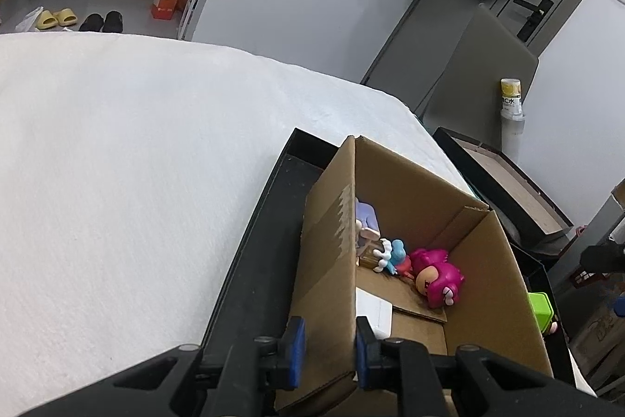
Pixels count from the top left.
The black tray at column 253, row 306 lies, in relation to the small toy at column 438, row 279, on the left side of it in the image.
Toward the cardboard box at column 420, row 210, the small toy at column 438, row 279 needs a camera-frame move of 0.5in to the left, 2.3in up and 0.6in forward.
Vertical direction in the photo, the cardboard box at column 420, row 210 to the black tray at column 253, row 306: down.
